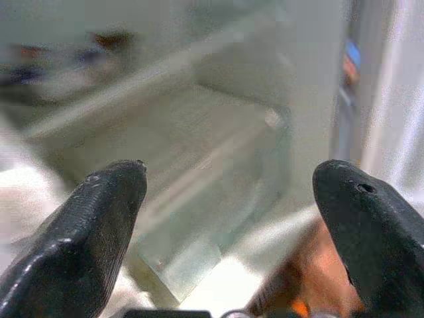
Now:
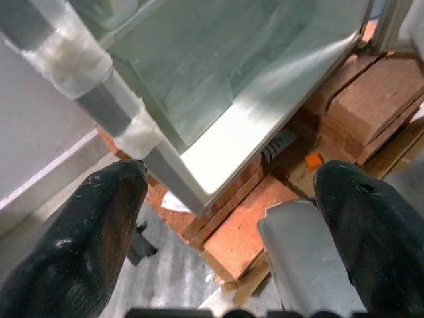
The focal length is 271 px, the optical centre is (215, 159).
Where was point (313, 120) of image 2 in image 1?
[297, 271]
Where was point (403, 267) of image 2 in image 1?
on the gripper
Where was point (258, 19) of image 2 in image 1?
[242, 199]
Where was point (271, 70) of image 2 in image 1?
[256, 231]
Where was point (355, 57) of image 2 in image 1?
hidden
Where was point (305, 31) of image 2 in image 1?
[283, 198]
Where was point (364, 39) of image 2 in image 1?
hidden
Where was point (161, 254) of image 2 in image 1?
out of view
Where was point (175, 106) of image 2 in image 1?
[173, 270]
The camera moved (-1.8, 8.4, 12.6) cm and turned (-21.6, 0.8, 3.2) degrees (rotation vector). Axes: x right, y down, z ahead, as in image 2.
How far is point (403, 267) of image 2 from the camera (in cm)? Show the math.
Same point in image 1: it moves with the camera, so can't triangulate
Depth ≈ 5.8 cm
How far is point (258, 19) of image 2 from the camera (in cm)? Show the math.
Same point in image 1: (242, 199)
Lens distortion: small
Without the rotation = (242, 199) rotated by (21.6, -0.8, -3.2) degrees = (238, 94)
Disparity in y = 94 - 19 = 75 px
Pixels from centre = 94 - 159 = -65 px
Depth = (focal length · move down - pixels from centre · move ahead) / disparity = (271 · 8.4 - (-65) · 12.6) / 75 = (2276.4 - (-819)) / 75 = 3095.4 / 75 = 41.3 cm
